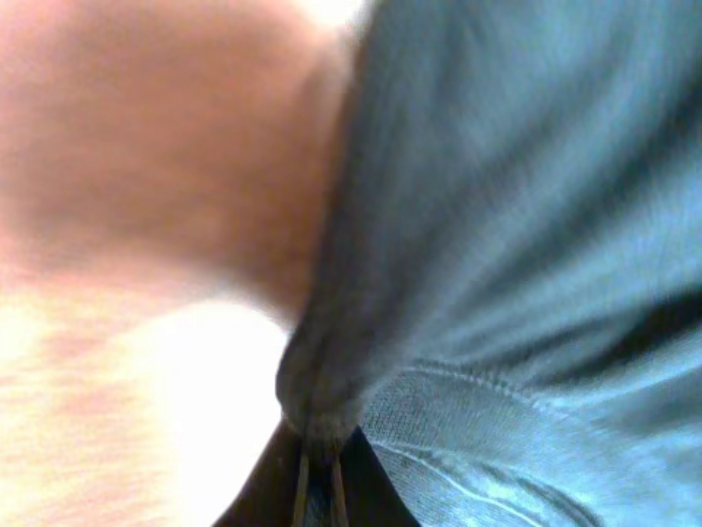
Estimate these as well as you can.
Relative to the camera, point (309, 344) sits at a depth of 113 millimetres.
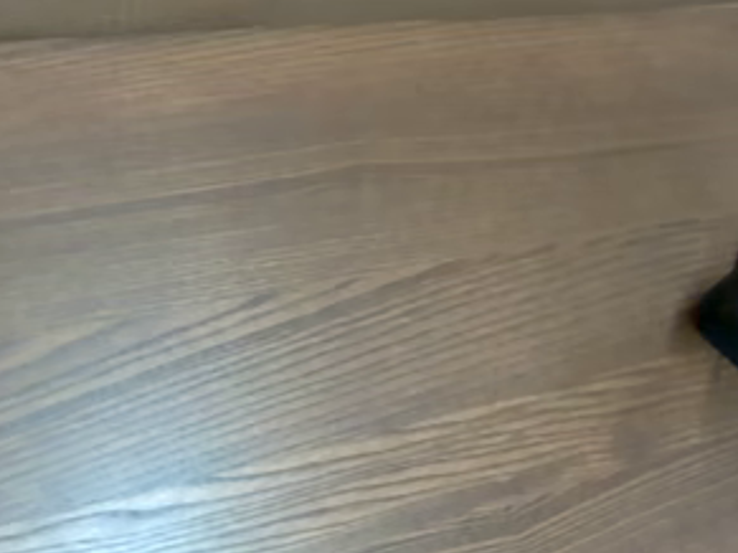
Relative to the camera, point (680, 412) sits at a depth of 691 millimetres.
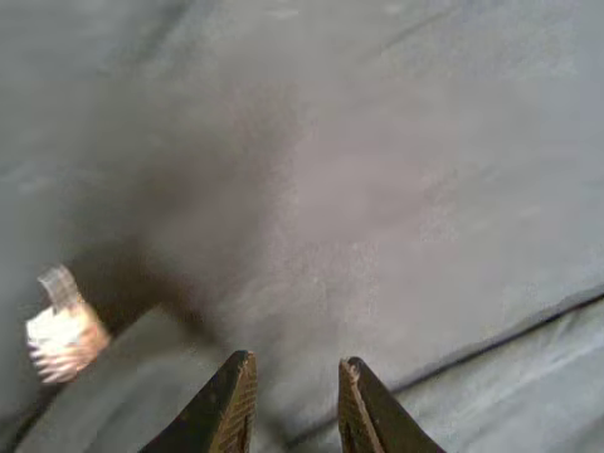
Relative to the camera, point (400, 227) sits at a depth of 183 millimetres.
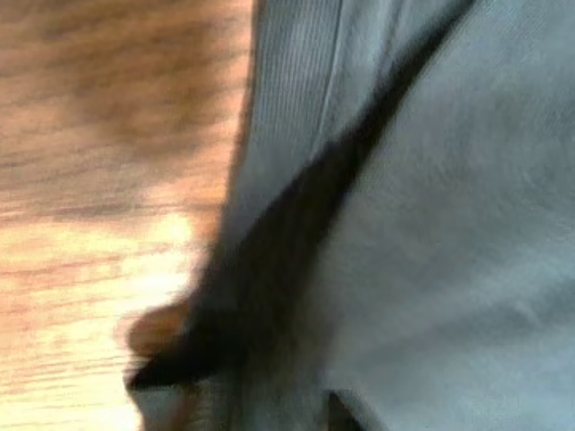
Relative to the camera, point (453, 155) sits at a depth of 101 millimetres.
